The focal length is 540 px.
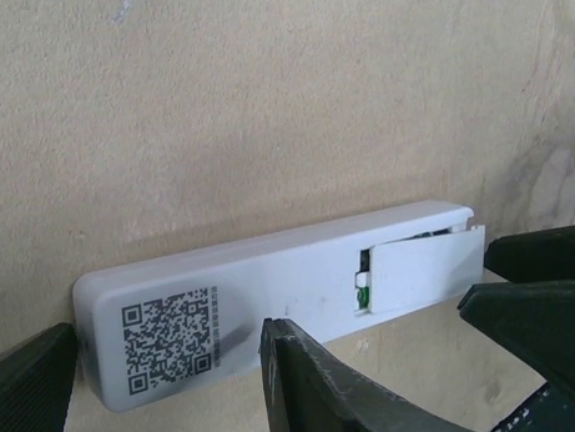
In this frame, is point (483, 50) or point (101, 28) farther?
point (483, 50)

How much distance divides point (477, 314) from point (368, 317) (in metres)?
0.038

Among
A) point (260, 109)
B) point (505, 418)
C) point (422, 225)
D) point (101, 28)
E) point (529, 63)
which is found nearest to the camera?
point (101, 28)

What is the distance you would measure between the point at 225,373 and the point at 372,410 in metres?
0.075

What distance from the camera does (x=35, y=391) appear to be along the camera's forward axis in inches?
3.85

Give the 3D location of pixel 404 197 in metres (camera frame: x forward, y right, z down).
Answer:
(0.220, 0.045, -0.007)

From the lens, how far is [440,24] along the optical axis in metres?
0.216

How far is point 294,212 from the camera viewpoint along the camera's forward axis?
0.187 meters

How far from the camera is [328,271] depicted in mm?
171

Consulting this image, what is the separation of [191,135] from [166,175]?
0.014 metres

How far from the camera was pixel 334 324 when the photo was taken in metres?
0.177

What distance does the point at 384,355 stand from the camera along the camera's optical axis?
0.758 ft

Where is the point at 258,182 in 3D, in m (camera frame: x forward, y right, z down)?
(0.176, -0.010, -0.011)

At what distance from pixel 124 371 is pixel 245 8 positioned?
0.361 ft

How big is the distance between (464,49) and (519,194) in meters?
0.079

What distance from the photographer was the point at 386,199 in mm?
214

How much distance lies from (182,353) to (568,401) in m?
0.281

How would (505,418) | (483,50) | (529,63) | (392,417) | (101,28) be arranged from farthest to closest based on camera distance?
(505,418) → (529,63) → (483,50) → (101,28) → (392,417)

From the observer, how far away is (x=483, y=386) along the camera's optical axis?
283mm

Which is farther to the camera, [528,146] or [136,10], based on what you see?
[528,146]

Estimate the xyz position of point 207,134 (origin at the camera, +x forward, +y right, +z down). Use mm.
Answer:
(161, -24, -25)

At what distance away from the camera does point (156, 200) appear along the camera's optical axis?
15.4 centimetres

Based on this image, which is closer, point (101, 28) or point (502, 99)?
point (101, 28)
